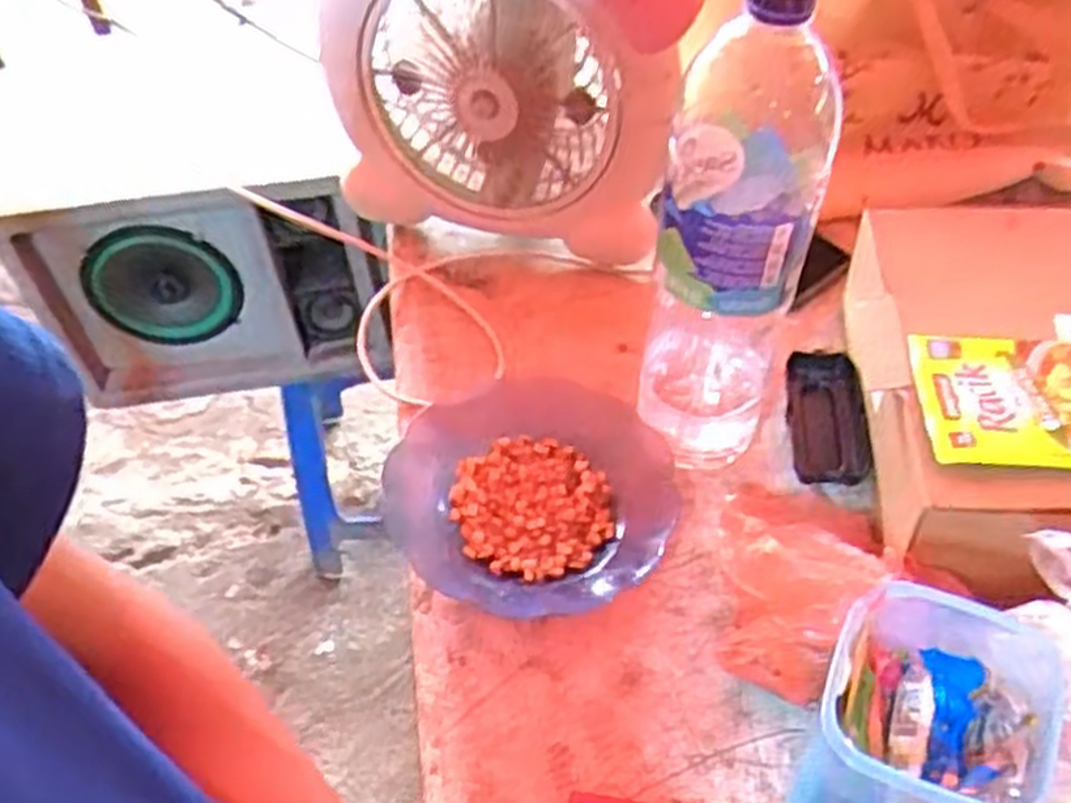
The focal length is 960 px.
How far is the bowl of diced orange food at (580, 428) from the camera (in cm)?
62.7
